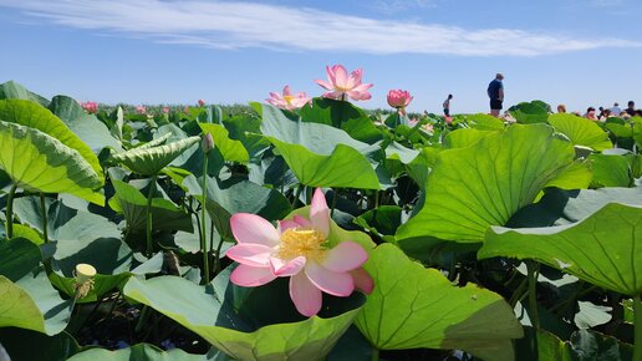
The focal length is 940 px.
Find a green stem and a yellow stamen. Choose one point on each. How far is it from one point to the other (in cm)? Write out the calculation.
Green stem: pixel (203, 222), depth: about 191.0 cm
Yellow stamen: pixel (302, 244), depth: about 155.9 cm
Difference across the image: about 21.1 cm
Depth difference = 191.0 - 155.9 = 35.1 cm
Distance = sqrt(difference across the image^2 + depth difference^2) = sqrt(21.1^2 + 35.1^2) = 41.0 cm
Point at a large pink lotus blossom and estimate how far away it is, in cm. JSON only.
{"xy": [297, 257], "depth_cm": 153.7}
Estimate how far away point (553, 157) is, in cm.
175.4
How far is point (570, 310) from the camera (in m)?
2.17
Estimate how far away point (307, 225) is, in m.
1.60
